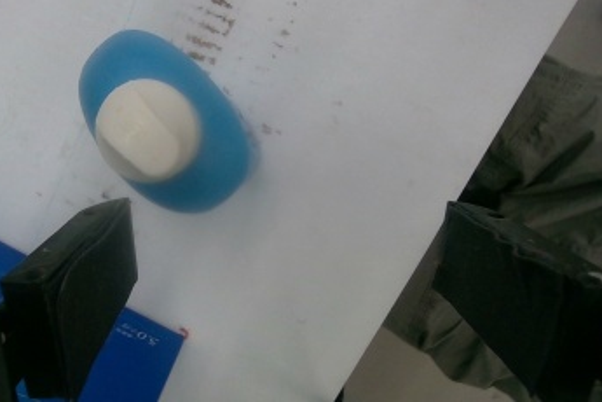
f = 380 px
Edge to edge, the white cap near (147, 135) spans 0.03 m.
